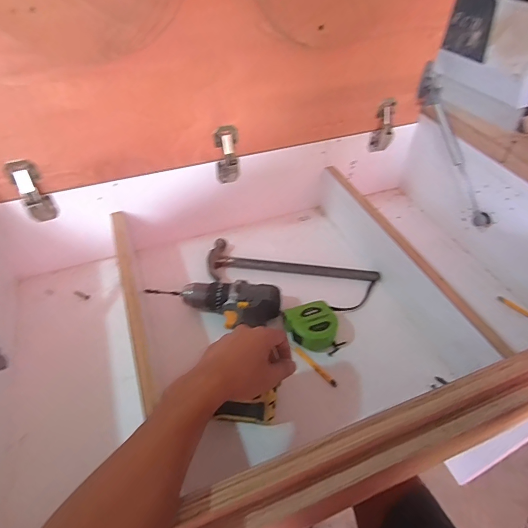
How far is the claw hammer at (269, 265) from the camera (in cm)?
71.0
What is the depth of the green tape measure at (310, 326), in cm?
58.9
